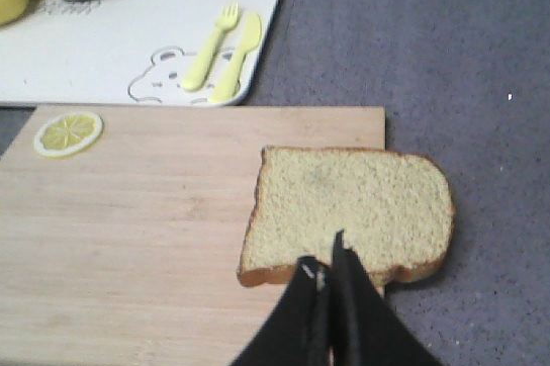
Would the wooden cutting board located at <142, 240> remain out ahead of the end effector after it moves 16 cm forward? Yes
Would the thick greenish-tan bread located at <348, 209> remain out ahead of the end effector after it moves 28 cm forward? No
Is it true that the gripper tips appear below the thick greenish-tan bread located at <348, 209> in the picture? Yes.
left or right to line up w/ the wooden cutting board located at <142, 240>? Looks like left.
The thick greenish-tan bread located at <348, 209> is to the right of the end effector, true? Yes
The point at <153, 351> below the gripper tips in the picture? Yes.
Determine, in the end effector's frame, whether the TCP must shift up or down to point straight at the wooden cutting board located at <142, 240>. For pointing at the wooden cutting board located at <142, 240>, the required vertical shift in gripper coordinates is down.
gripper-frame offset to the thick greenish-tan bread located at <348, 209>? Move the gripper 1.6 cm right, 8.6 cm down and 21.3 cm forward.
